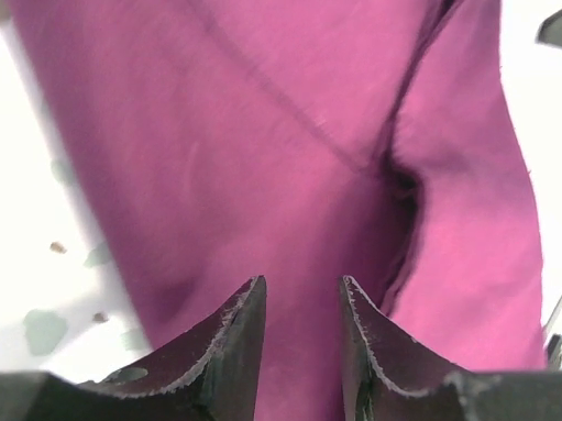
* **the fabric at [249, 96] side relative to gripper (left/right):** left
* **the fabric at [249, 96] distance along gripper axis (cm):** 6.8
